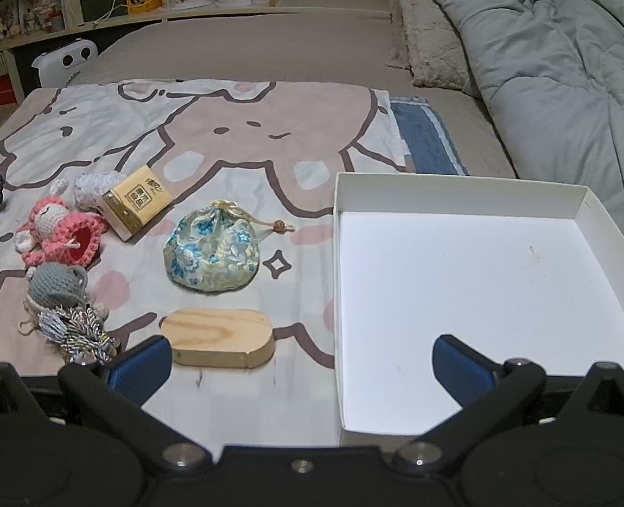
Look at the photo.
Along the camera's viewing axis, the point at <539, 145> is 48.7 centimeters out.
Comparing the blanket seen at <210, 117> with the pouch seen at <213, 253>, the object at greater depth is the blanket.
Weighing the tray seen at <623, 253> against the point at <137, 368> for camera distance, the nearer is the point at <137, 368>.
Straight-line distance, the blanket seen at <210, 117> to the pouch seen at <213, 253>: 31.0 centimeters.
